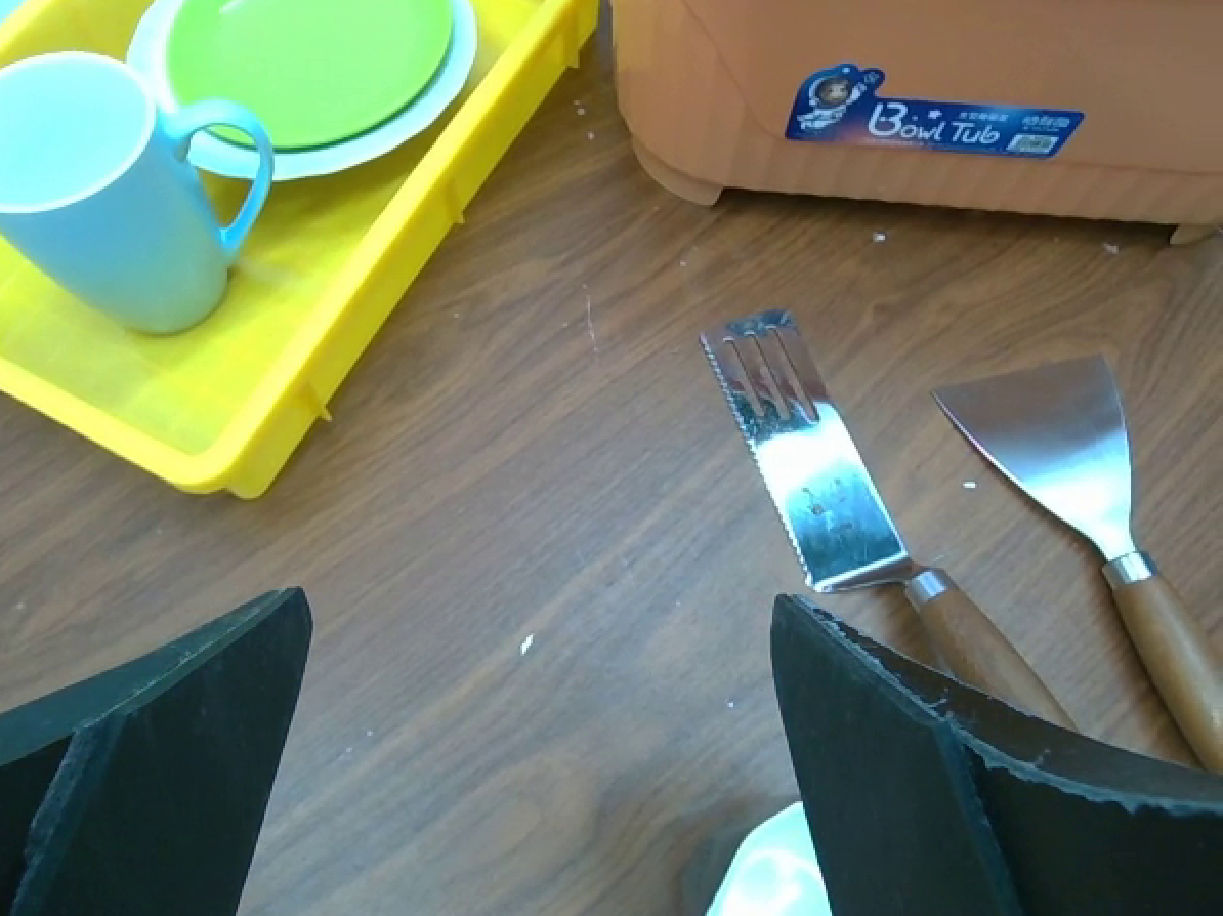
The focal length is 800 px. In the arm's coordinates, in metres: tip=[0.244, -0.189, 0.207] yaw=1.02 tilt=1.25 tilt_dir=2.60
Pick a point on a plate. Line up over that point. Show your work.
Plate: pixel (324, 58)
Spot straight below the gripper: (572, 728)
Gap right in the image ≈ -0.127 m
Gap up in the image ≈ 0.327 m
Image right, in the arm's axes = (cos(yaw), sin(yaw)) = (cos(1.02), sin(1.02)) = (0.523, 0.852)
Image up, in the arm's axes = (-sin(yaw), cos(yaw)) = (-0.852, 0.523)
Move = gap right × image right + gap up × image up = -0.127 × (0.523, 0.852) + 0.327 × (-0.852, 0.523) = (-0.345, 0.063) m
Target = tip + move = (0.244, -0.189) + (-0.345, 0.063) = (-0.101, -0.126) m
Distance to move = √((-0.345)² + 0.063²) = 0.351 m
Already lined up (within 0.02 m)? 0.351 ≥ 0.02, so no
